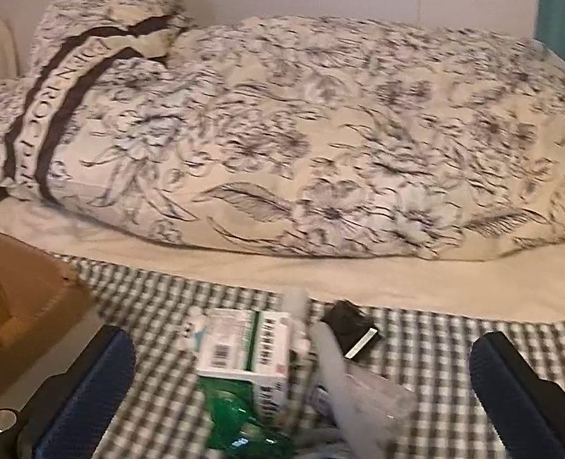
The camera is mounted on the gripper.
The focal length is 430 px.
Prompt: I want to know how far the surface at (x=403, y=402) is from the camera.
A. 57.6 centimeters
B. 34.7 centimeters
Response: B.

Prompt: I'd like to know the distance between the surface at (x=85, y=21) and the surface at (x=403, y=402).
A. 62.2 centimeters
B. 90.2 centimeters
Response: B.

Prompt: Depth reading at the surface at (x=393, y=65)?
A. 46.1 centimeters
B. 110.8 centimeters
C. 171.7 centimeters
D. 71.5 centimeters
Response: D.

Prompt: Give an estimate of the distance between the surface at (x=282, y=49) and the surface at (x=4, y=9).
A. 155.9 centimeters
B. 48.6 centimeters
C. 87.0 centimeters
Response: A.

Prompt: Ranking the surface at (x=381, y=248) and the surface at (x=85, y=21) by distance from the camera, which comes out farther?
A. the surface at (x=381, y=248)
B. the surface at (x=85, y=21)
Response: B.

